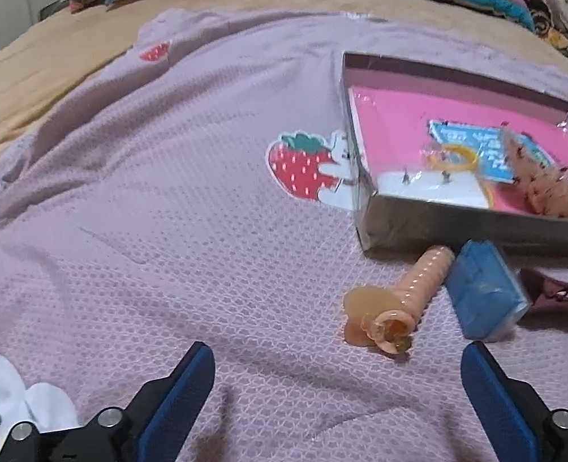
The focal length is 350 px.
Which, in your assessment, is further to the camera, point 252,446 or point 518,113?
point 518,113

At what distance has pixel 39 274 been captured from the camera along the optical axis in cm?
17.4

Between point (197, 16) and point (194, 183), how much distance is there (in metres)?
0.419

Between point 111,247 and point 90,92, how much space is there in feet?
0.624

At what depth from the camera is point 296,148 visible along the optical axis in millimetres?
250

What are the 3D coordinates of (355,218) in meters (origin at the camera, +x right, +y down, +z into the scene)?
(0.042, -0.008, 0.205)

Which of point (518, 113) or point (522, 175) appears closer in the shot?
point (522, 175)

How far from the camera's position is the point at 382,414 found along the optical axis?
0.414 feet

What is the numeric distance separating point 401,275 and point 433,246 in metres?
0.025

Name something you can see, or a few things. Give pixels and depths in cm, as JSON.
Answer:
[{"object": "purple blanket", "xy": [121, 213], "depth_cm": 20.9}, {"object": "peach hair clip", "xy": [401, 301], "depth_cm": 14.6}, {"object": "blue packet", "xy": [486, 292], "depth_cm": 13.6}, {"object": "shallow box", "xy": [506, 227], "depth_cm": 16.4}]

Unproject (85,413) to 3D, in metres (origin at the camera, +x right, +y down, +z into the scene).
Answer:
(-0.096, 0.081, 0.127)

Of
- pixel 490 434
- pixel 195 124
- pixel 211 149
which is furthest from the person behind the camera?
pixel 195 124

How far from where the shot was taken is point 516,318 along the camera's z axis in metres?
0.134

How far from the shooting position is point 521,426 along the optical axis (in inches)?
2.29

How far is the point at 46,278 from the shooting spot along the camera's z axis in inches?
6.79

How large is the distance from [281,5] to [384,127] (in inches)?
22.44

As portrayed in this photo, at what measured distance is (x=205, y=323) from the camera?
0.505 feet

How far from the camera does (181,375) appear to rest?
93 mm
